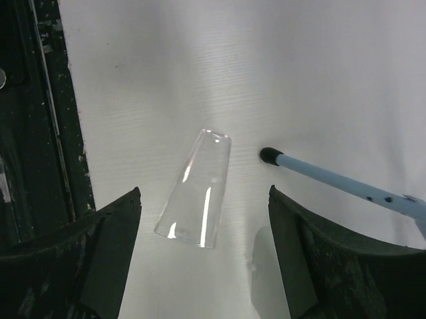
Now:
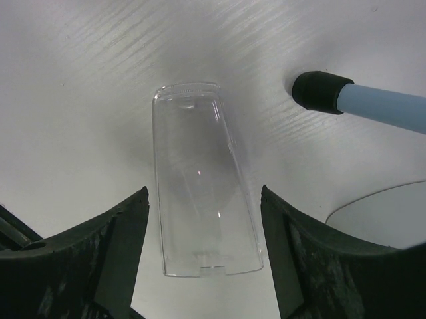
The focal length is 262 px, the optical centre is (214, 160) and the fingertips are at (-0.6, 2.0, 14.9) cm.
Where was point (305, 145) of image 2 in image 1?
[257, 183]
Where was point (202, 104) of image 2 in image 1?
[222, 142]
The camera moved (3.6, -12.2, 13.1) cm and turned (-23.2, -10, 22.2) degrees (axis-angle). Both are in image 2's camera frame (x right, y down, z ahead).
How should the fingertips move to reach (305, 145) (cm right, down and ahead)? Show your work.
In image 1: (257, 183)
Lens distortion: small
Without the rotation = (257, 183) rotated by (23.2, 10, -22.2) degrees = (294, 45)
Parallax in y = 45 - 145 = -100 px
Pixels from centre = 45 - 160 = -115 px
Depth = (focal length · move down - pixels from centre · move ahead) / parallax = (262 · (-12.2) - (-115) · 13.1) / (-100) = (-3196.4 - (-1506.5)) / (-100) = -1689.9 / (-100) = 16.9 cm
Right of the camera = (x - centre x) · depth / focal length = (305 - 214) · 16.9 / 262 = 5.9 cm
Down from the camera = (y - centre y) · depth / focal length = (145 - 160) · 16.9 / 262 = -1.0 cm
From the fingertips = (right, down, depth) - fingertips = (5.9, -1.0, 16.9) - (-0.6, 2.0, 14.9) = (6.5, -3.0, 2.0) cm
Between the fingers? no
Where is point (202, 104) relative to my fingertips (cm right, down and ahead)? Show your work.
In image 1: (222, 142)
Lens distortion: small
Without the rotation = (222, 142) rotated by (23.2, 10, -22.2) degrees = (241, 15)
Parallax in y = 15 - 104 = -89 px
Pixels from centre = 15 - 160 = -145 px
Depth = (focal length · move down - pixels from centre · move ahead) / parallax = (262 · (-12.2) - (-145) · 13.1) / (-89) = (-3196.4 - (-1899.5)) / (-89) = -1296.9 / (-89) = 14.6 cm
Right of the camera = (x - centre x) · depth / focal length = (202 - 214) · 14.6 / 262 = -0.7 cm
Down from the camera = (y - centre y) · depth / focal length = (104 - 160) · 14.6 / 262 = -3.1 cm
From the fingertips = (right, down, depth) - fingertips = (-0.7, -3.1, 14.6) - (-0.6, 2.0, 14.9) = (-0.1, -5.1, -0.3) cm
Between the fingers? no
